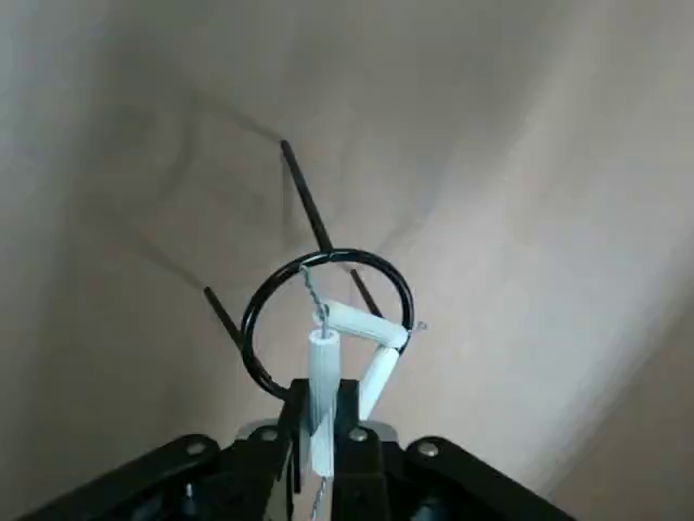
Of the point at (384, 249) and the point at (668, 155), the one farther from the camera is the point at (668, 155).
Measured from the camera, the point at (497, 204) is 348 mm away.
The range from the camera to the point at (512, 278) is 388 mm.
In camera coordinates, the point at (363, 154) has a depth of 292 mm.
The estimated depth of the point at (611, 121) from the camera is 349 mm.
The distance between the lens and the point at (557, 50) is 307 mm.
